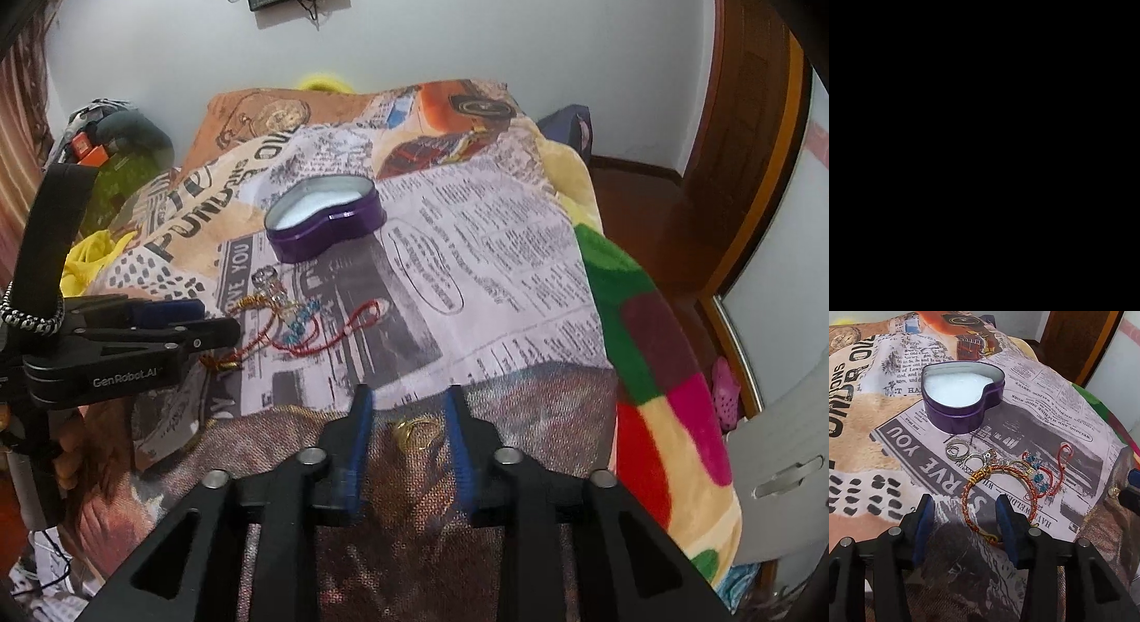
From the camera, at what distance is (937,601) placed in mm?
68

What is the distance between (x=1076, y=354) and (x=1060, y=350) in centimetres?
22.6

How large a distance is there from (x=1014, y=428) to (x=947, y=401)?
7.4 cm

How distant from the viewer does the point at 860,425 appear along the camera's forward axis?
0.138m

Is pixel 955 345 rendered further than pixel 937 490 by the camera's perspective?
Yes

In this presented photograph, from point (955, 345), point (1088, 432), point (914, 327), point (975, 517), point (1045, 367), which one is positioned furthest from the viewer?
point (914, 327)

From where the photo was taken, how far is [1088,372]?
2.828 ft

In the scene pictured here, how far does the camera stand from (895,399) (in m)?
0.177

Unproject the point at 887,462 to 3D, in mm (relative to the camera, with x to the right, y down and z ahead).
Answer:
(-83, -3, 130)

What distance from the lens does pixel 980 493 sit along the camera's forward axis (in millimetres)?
133

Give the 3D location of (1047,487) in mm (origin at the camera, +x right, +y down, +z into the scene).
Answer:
(55, 18, 142)

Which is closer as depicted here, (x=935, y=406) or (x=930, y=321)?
(x=935, y=406)

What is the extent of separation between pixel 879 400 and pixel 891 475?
0.109 meters

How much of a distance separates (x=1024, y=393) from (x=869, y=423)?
0.198 m

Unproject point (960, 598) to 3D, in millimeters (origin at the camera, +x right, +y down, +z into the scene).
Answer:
(-11, 74, 73)

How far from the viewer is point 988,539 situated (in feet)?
0.368

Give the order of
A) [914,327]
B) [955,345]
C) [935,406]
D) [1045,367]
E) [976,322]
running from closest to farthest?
[935,406], [955,345], [1045,367], [914,327], [976,322]

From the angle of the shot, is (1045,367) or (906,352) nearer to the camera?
(906,352)

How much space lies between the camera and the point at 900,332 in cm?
38.8

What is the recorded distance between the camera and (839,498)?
9.0 centimetres

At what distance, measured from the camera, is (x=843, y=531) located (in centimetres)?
7.5

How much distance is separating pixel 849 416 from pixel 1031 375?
26.3 cm

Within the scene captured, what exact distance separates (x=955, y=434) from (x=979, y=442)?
0.026 m
